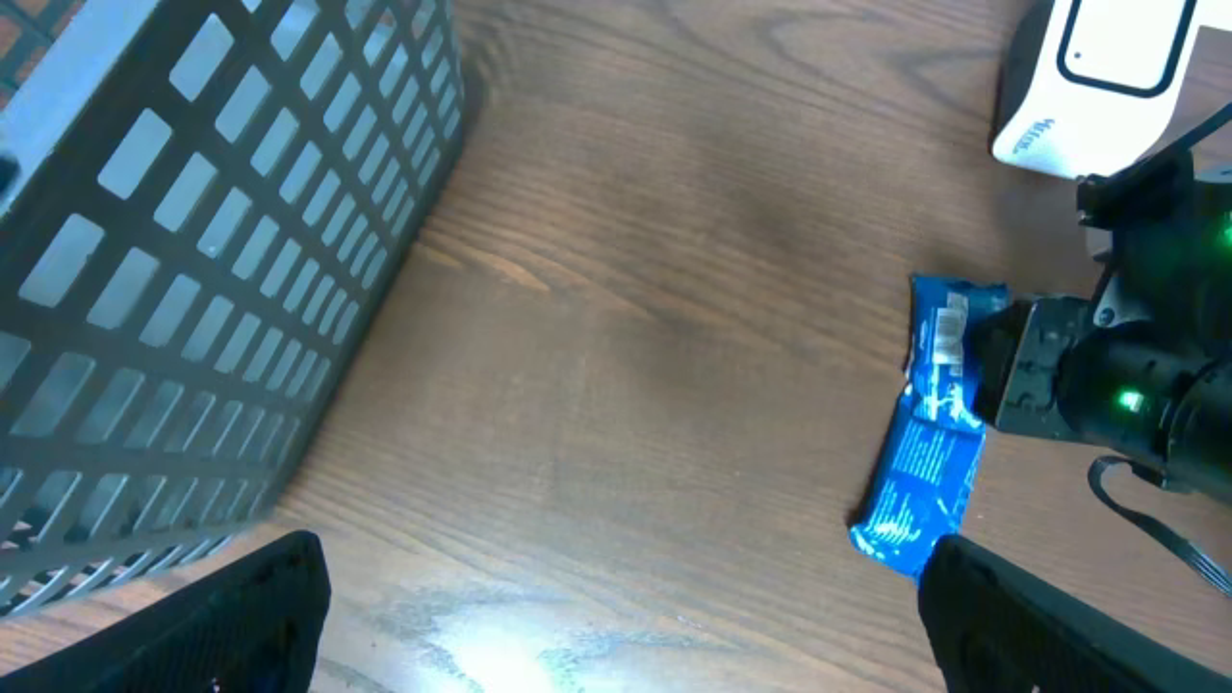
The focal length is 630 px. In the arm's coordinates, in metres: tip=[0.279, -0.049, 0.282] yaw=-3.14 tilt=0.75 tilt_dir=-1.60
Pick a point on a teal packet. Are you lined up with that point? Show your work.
Teal packet: pixel (934, 439)
Spot straight below the gripper: (601, 543)
Gap right in the picture ~ 0.198 m
Gap up in the picture ~ 0.061 m
Picture right, in the arm's axes = (cos(yaw), sin(yaw)) = (cos(-3.14), sin(-3.14)) = (-1.000, -0.002)
Picture up, in the arm's axes = (-sin(yaw), cos(yaw)) = (0.002, -1.000)
Move = gap right * picture right + gap up * picture up = 0.198 * (-1.000, -0.002) + 0.061 * (0.002, -1.000) = (-0.198, -0.061) m
New position = tip + move = (0.279, -0.049) + (-0.198, -0.061) = (0.081, -0.110) m
Length of the move = sqrt((-0.198)**2 + (-0.061)**2) = 0.207 m
Lined up (within 0.02 m)? 0.207 >= 0.02, so no
